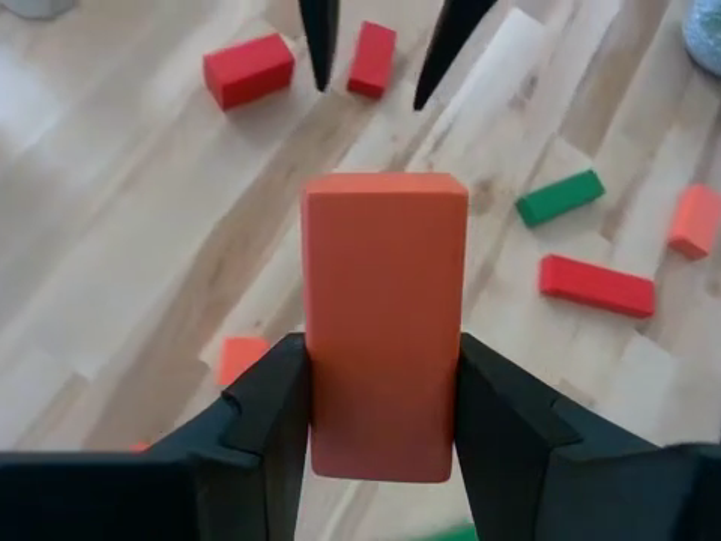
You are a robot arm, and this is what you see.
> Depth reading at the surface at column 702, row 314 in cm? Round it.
41
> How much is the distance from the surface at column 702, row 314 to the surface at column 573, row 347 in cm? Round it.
13
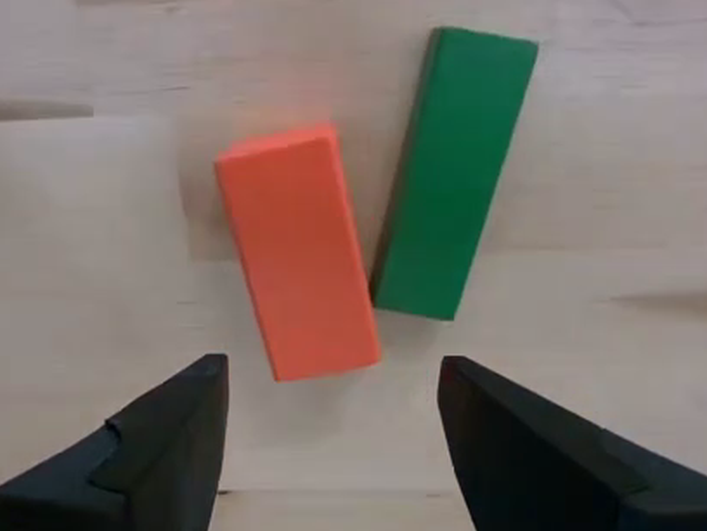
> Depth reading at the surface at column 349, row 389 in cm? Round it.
19
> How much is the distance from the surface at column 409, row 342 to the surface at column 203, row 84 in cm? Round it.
10
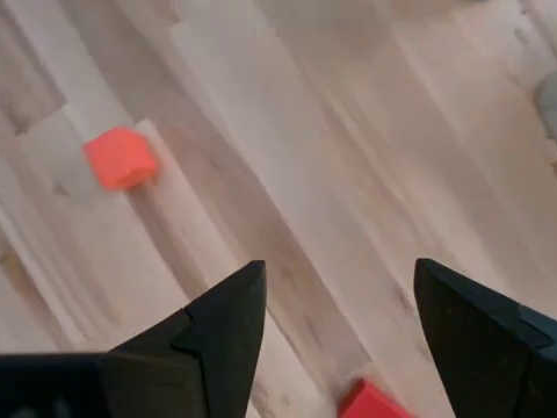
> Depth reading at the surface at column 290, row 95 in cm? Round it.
27
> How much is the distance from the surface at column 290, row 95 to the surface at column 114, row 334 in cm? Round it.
21
